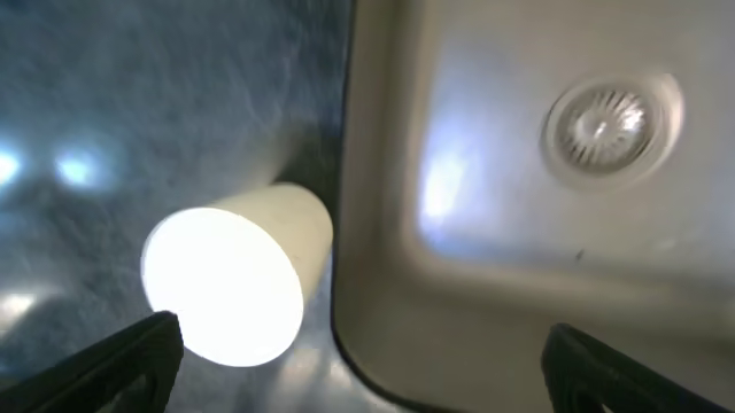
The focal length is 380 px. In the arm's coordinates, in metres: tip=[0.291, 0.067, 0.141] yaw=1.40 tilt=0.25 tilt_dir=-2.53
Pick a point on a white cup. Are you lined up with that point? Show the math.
White cup: pixel (236, 252)
Spot straight below the gripper: (408, 195)
Offset right in the image ≈ -0.058 m
Offset up in the image ≈ -0.003 m
Image right, in the arm's axes = (cos(yaw), sin(yaw)) = (cos(1.40), sin(1.40)) = (0.170, 0.985)
Image up, in the arm's axes = (-sin(yaw), cos(yaw)) = (-0.985, 0.170)
Move = offset right * image right + offset up * image up = -0.058 * (0.170, 0.985) + (-0.003) * (-0.985, 0.170) = (-0.007, -0.058) m
Target = tip + move = (0.291, 0.067) + (-0.007, -0.058) = (0.284, 0.009) m
Length of the move = sqrt((-0.007)^2 + (-0.058)^2) = 0.058 m
Lined up (within 0.02 m)? 0.058 >= 0.02, so no
